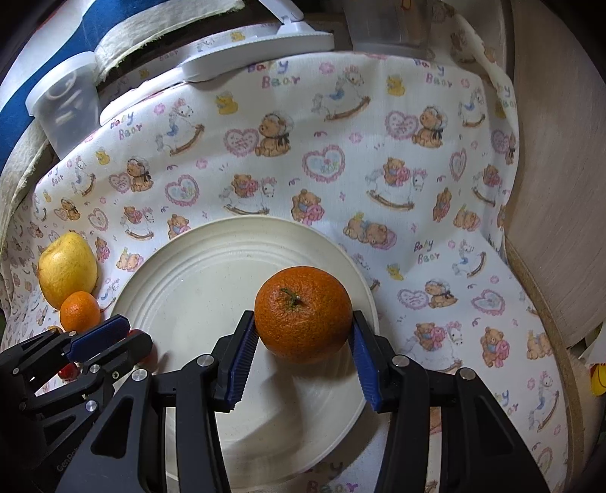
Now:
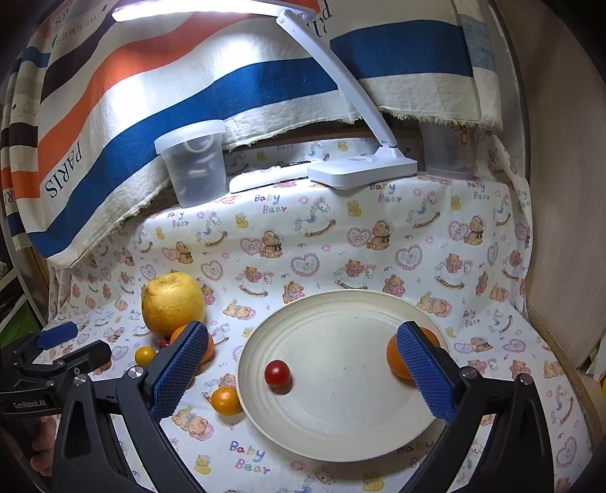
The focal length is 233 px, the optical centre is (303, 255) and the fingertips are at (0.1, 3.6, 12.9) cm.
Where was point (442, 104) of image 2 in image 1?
out of view
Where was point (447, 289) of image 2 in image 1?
[387, 210]
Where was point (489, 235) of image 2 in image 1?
[452, 137]
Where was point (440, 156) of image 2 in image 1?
[371, 28]
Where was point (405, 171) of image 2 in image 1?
[310, 46]
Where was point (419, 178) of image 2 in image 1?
[332, 52]
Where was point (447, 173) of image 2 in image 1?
[382, 48]
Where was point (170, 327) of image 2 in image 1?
[61, 301]
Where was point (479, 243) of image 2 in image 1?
[437, 146]
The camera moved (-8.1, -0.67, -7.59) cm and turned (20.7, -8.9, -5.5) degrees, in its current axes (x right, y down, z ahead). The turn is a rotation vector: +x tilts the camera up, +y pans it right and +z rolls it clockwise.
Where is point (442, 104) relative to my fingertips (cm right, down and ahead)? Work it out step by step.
Match in image 1: out of view, so can't triangulate
Estimated depth ≈ 16.4 cm
Right of the camera ≈ 13.9 cm
Down from the camera ≈ -15.1 cm
From the fingertips = (right, down, depth) − fingertips = (13.9, -15.1, 16.4) − (0.1, 3.6, 12.9) = (13.8, -18.7, 3.5) cm
Between the fingers? no
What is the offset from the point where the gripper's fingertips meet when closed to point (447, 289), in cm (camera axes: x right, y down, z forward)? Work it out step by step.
Match in image 1: (387, 210)
Lens distortion: too large to triangulate
Estimated depth ≈ 25.3 cm
Right of the camera ≈ 18.3 cm
Down from the camera ≈ 4.3 cm
From the fingertips = (right, down, depth) − fingertips = (18.3, 4.3, 25.3) − (0.1, 3.6, 12.9) = (18.2, 0.7, 12.4) cm
Between the fingers? no
